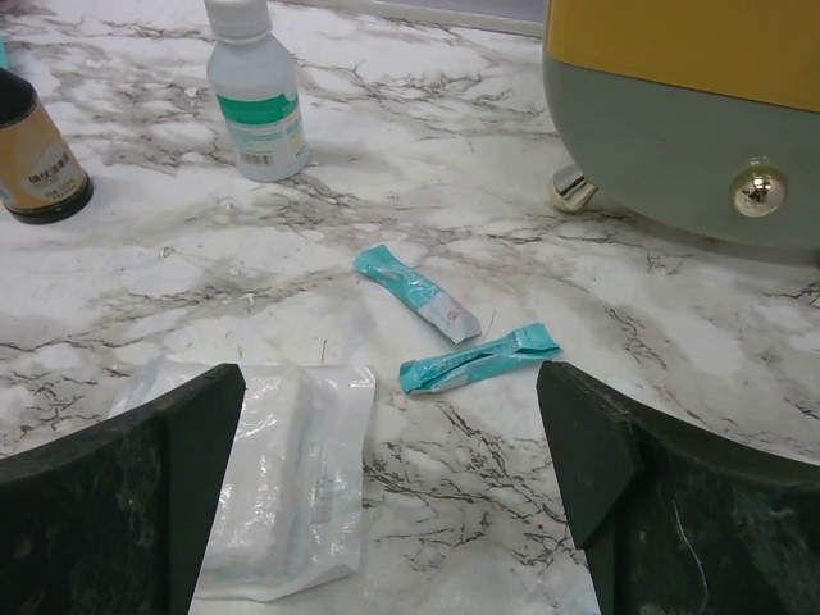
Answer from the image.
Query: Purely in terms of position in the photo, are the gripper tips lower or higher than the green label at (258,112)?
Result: lower
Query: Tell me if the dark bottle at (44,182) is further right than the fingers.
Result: no
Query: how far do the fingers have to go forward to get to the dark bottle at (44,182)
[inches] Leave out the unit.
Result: 5.5
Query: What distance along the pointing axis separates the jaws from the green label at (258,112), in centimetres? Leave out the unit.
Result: 17.1
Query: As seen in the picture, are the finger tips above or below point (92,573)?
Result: above
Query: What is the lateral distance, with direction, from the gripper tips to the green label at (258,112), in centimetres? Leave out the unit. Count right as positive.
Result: -7.2
